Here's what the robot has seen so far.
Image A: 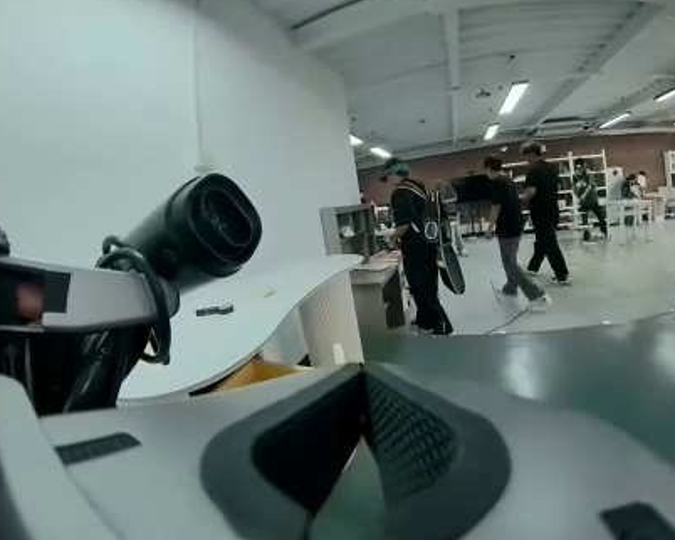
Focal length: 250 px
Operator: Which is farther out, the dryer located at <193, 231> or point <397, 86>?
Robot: point <397, 86>
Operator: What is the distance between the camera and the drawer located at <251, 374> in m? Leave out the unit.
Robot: 0.70
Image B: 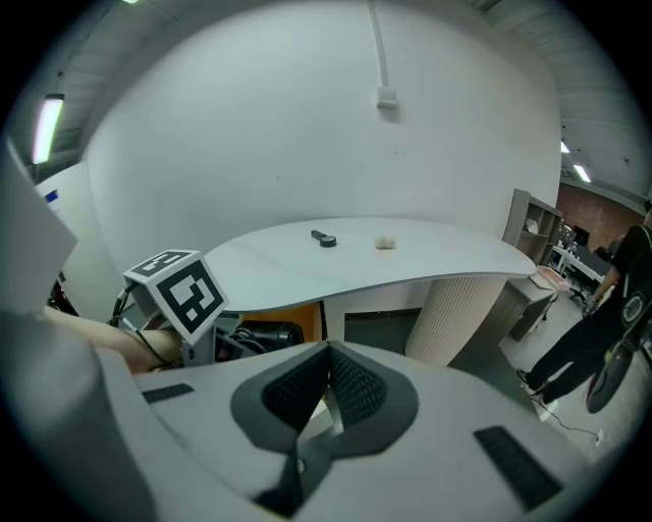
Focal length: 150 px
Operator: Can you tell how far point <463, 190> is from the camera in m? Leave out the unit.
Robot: 0.64
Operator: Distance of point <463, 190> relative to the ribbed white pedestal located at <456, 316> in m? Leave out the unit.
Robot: 0.68
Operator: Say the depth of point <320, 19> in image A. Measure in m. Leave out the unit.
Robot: 1.45
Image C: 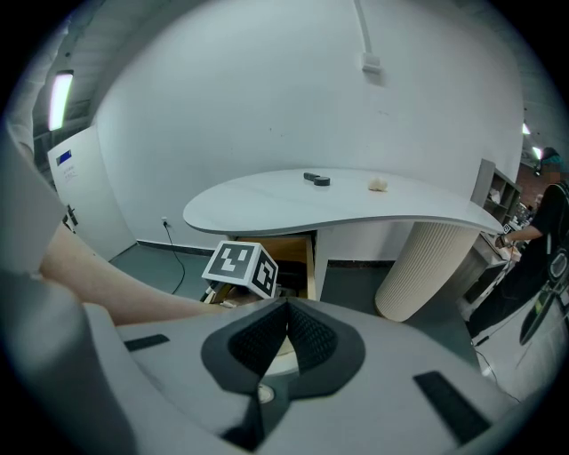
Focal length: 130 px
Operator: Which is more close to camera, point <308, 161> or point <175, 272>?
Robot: point <308, 161>
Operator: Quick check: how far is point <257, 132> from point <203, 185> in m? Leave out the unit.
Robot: 0.51
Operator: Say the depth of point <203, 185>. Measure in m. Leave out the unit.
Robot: 0.82
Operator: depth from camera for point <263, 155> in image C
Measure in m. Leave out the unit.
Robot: 0.67
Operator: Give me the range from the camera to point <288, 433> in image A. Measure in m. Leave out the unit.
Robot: 0.07
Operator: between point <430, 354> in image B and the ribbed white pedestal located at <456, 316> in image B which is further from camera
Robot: point <430, 354> in image B
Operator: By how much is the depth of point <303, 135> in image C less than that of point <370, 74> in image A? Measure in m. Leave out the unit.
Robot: 1.84
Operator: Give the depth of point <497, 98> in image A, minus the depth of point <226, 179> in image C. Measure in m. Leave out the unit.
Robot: 2.13
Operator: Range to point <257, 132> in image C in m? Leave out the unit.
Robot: 0.61
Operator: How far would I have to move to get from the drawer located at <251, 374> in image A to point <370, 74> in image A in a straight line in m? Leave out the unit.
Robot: 3.15
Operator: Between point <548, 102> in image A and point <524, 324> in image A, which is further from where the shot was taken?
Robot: point <548, 102> in image A
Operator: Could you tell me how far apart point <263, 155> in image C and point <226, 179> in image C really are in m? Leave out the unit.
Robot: 0.29
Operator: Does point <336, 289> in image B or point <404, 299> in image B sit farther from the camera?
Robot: point <404, 299> in image B
